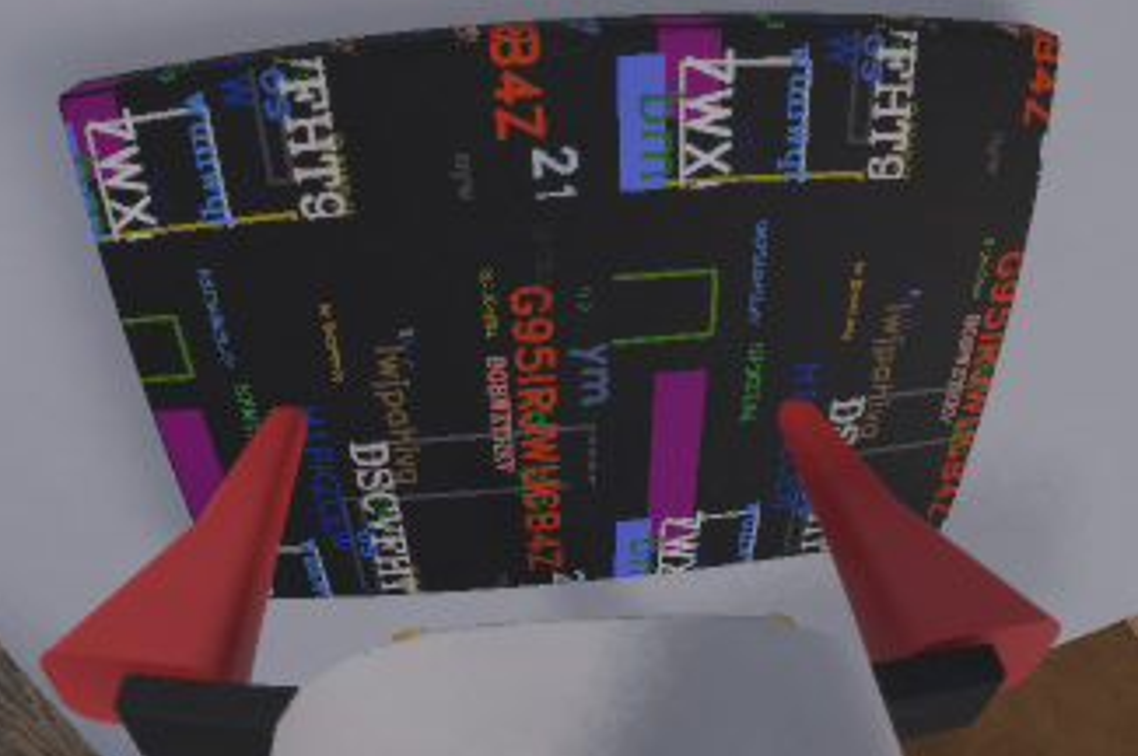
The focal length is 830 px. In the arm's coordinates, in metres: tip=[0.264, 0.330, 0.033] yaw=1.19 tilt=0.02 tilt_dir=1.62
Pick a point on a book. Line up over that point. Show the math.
Book: pixel (569, 278)
Spot straight below the gripper: (527, 283)
Offset right in the image ~ 0.009 m
Offset up in the image ~ 0.001 m
Image right, in the arm's axes = (cos(yaw), sin(yaw)) = (cos(1.19), sin(1.19)) = (0.372, 0.928)
Image up, in the arm's axes = (-sin(yaw), cos(yaw)) = (-0.928, 0.372)
Move = offset right * image right + offset up * image up = 0.009 * (0.372, 0.928) + 0.001 * (-0.928, 0.372) = (0.002, 0.009) m
New position = tip + move = (0.264, 0.330) + (0.002, 0.009) = (0.266, 0.339) m
Length of the move = sqrt(0.002**2 + 0.009**2) = 0.009 m
Lined up already (within 0.02 m)? 0.009 < 0.02, so yes
